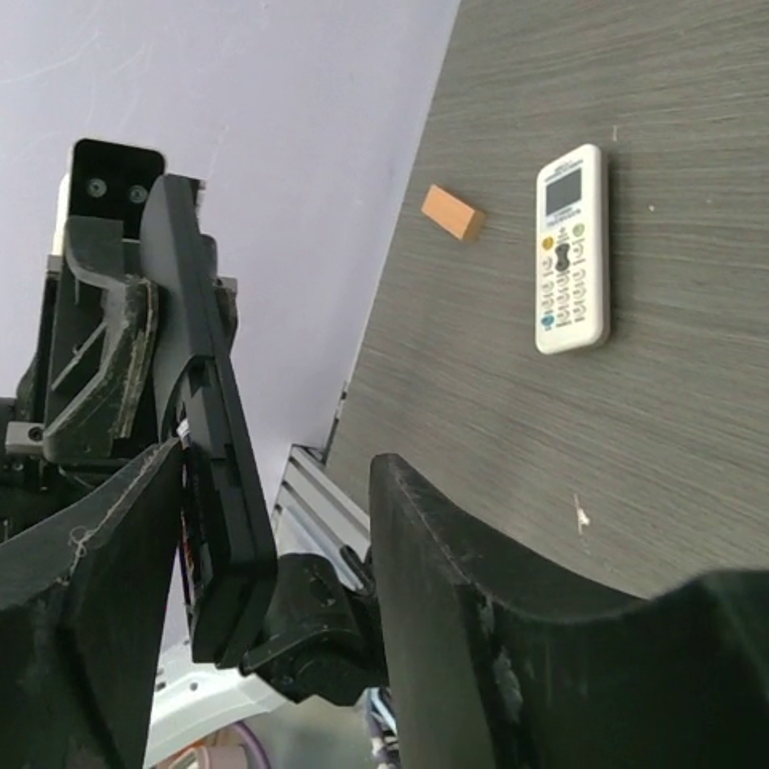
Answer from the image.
| the white remote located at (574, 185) lateral displacement from the fingertips | right 183 millimetres |
